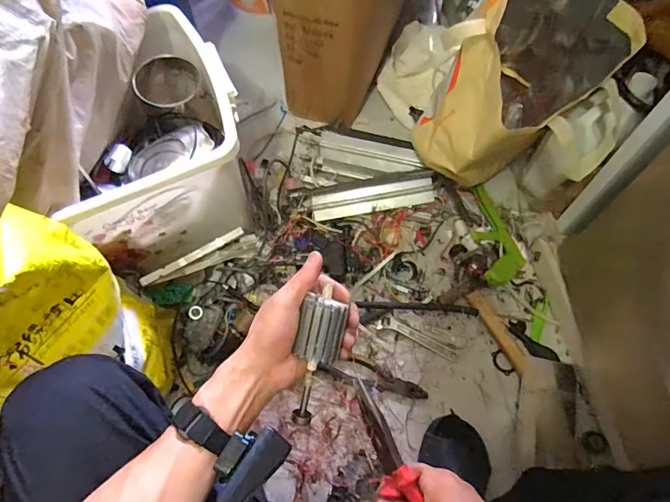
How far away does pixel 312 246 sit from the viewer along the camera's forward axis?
891 mm

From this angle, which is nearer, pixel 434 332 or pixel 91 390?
pixel 91 390

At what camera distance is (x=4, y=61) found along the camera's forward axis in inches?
16.18

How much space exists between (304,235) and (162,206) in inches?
11.98

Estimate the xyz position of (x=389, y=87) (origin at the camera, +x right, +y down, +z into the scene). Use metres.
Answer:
(0.140, -0.424, 1.096)

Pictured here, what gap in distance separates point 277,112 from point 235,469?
3.040 feet

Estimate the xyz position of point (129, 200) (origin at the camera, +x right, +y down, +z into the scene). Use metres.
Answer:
(-0.309, -0.076, 0.639)

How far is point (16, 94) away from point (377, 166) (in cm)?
72.2

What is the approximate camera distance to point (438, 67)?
1.05 meters

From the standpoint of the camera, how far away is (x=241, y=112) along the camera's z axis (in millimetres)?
1088

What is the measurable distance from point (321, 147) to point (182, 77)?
32.9cm

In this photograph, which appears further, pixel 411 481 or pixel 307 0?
pixel 307 0

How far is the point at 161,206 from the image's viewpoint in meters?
0.70

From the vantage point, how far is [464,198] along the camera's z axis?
0.92m

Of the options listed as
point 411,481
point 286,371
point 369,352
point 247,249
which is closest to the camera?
point 411,481

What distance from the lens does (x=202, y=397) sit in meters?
0.38

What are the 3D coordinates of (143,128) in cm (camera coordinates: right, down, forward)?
(-36.5, -23.4, 81.1)

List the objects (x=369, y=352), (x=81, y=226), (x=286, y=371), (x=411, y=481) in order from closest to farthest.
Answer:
(x=411, y=481), (x=286, y=371), (x=81, y=226), (x=369, y=352)

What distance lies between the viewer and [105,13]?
650 mm

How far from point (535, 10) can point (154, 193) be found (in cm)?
69.5

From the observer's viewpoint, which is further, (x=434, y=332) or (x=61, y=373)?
(x=434, y=332)

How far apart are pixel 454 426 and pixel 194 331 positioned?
0.49 metres

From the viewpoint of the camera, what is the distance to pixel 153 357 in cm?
68.3
